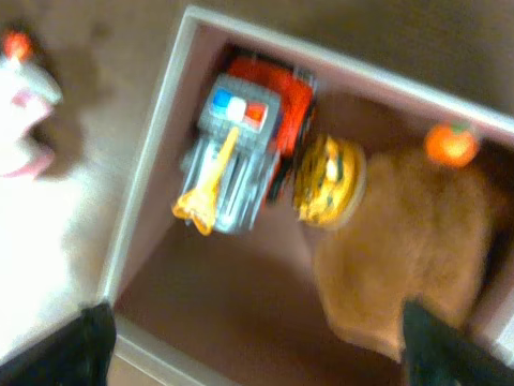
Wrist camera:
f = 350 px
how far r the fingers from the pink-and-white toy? About 0.267 m
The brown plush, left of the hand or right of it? Right
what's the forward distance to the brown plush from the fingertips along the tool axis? About 0.066 m
